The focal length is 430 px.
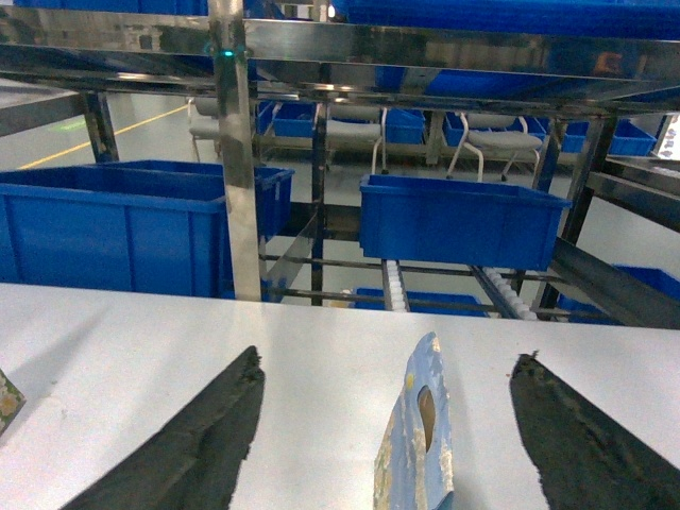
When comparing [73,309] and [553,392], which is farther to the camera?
[73,309]

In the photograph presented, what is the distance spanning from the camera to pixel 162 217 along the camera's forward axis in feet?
2.066

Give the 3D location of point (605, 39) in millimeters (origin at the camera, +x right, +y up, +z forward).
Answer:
(246, 217, 412)

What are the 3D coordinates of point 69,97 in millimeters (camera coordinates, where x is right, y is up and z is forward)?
(-761, 456, 1160)

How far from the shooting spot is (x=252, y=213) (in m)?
0.538

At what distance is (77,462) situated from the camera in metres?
0.367

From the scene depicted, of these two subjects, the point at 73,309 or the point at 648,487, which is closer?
the point at 648,487

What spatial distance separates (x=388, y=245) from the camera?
0.997m

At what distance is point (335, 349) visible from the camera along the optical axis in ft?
1.701

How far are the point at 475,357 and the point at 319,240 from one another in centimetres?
84.9

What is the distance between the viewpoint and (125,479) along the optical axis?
62 mm

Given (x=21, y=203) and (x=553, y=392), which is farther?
(x=21, y=203)

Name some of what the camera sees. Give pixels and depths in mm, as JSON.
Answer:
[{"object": "bag", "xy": [417, 438], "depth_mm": 268}]

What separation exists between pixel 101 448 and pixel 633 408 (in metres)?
0.523

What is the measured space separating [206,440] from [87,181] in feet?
3.604

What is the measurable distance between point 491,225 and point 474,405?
617mm

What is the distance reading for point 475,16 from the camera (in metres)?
0.425

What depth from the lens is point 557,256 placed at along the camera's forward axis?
1058 millimetres
